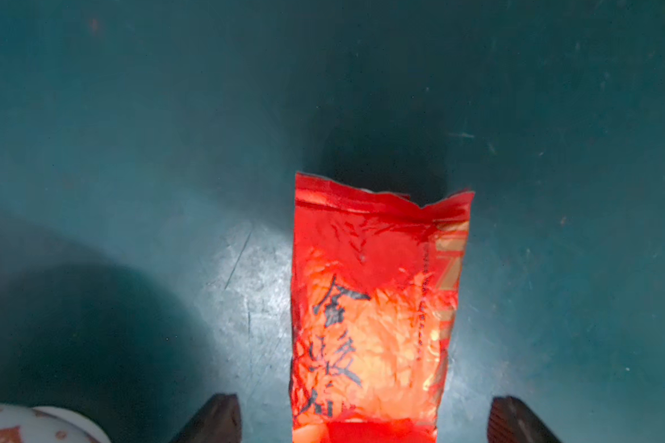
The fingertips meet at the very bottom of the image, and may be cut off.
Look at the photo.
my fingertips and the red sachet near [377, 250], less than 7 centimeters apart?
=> Yep.
